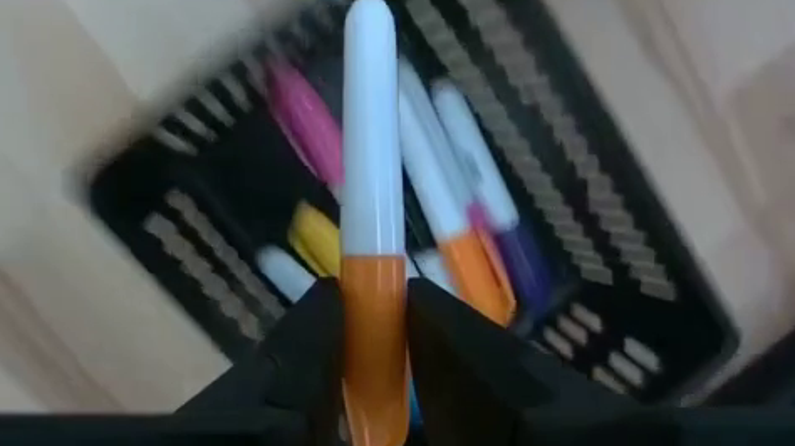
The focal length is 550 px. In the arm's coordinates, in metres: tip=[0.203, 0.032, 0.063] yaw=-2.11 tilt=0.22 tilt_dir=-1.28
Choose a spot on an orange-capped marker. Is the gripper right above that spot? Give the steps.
Orange-capped marker: pixel (369, 200)
Where the gripper would land: (373, 294)
Error right in the picture ≈ -0.003 m
Error up in the picture ≈ 0.020 m
Picture right, in the arm's axes = (cos(yaw), sin(yaw)) = (cos(-2.11), sin(-2.11)) = (-0.513, -0.858)
Picture up, in the arm's axes = (-sin(yaw), cos(yaw)) = (0.858, -0.513)
Move = error right · picture right + error up · picture up = -0.003 · (-0.513, -0.858) + 0.020 · (0.858, -0.513) = (0.019, -0.008) m
Goal = tip + move = (0.203, 0.032) + (0.019, -0.008) = (0.222, 0.024) m
Distance to move = √(0.019² + (-0.008)²) = 0.021 m
Lined up (within 0.02 m)? 0.021 ≥ 0.02, so no
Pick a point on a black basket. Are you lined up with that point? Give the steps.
Black basket: pixel (621, 257)
Where the gripper would land: (373, 294)
Error right in the picture ≈ 0.091 m
Error up in the picture ≈ -0.011 m, after correcting for the viewing angle (in raw pixels, the point is above the landing spot)
Picture right, in the arm's axes = (cos(yaw), sin(yaw)) = (cos(-2.11), sin(-2.11)) = (-0.513, -0.858)
Picture up, in the arm's axes = (-sin(yaw), cos(yaw)) = (0.858, -0.513)
Move = error right · picture right + error up · picture up = 0.091 · (-0.513, -0.858) + (-0.011) · (0.858, -0.513) = (-0.056, -0.072) m
Goal = tip + move = (0.203, 0.032) + (-0.056, -0.072) = (0.147, -0.040) m
Distance to move = √((-0.056)² + (-0.072)²) = 0.091 m
Lined up (within 0.02 m)? 0.091 ≥ 0.02, so no
